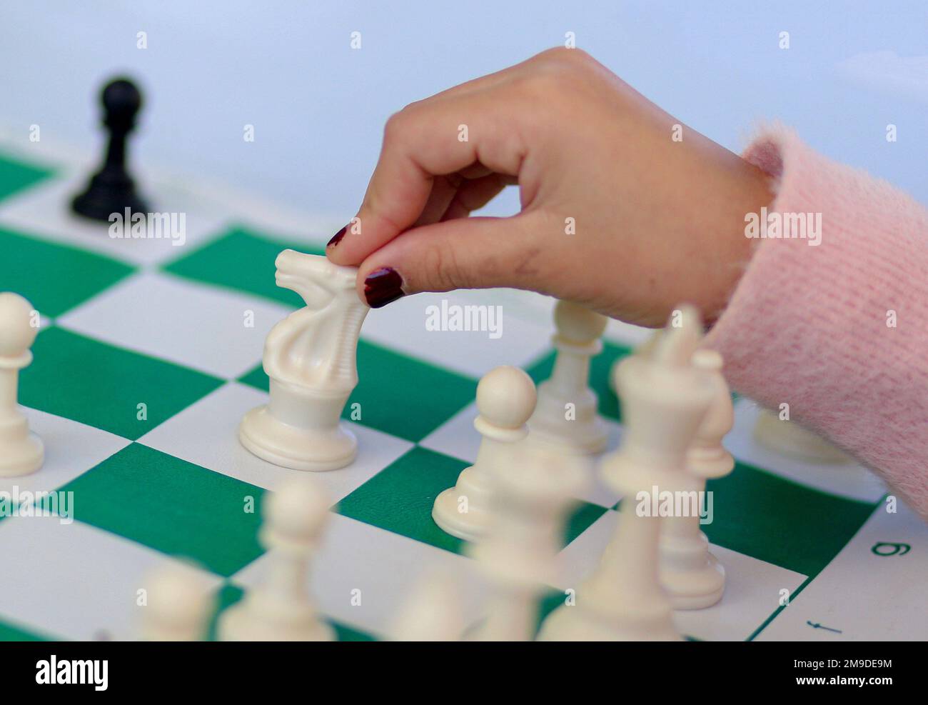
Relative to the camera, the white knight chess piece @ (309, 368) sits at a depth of 50.4 centimetres.
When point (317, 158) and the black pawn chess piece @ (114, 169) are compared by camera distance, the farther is point (317, 158).
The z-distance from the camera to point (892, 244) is 47.6 centimetres.
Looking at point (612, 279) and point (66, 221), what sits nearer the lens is point (612, 279).
